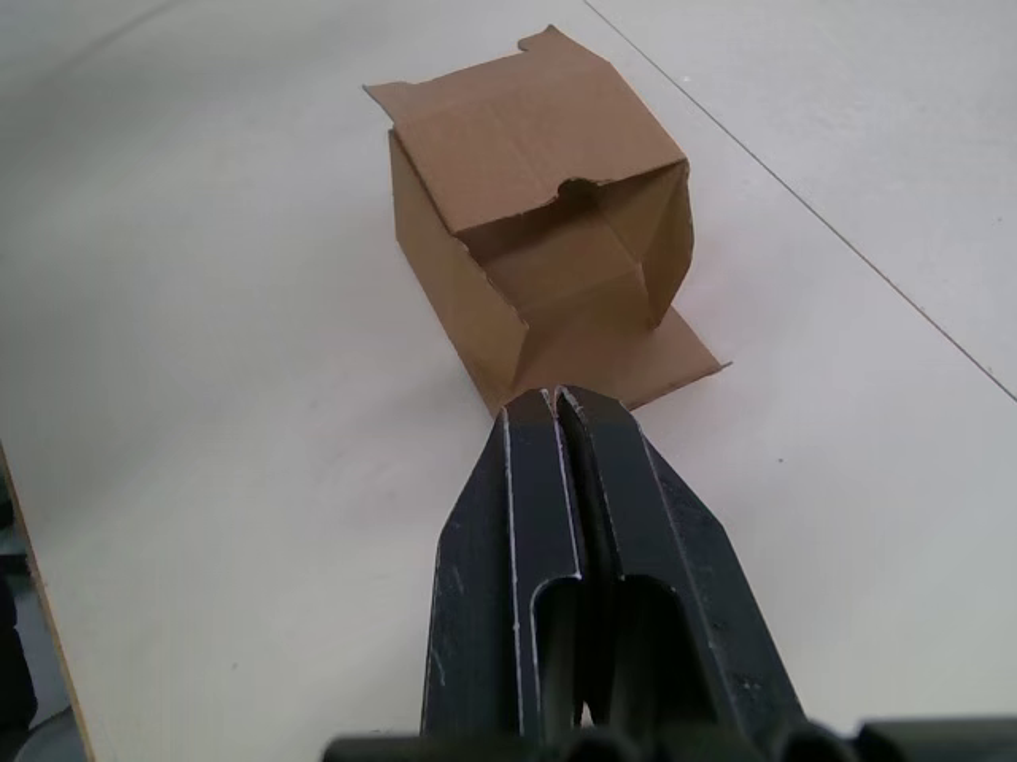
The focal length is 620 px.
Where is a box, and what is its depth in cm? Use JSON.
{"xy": [542, 183], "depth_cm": 23.4}
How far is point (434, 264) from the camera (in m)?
0.254
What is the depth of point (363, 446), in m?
0.243
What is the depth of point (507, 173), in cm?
23.5
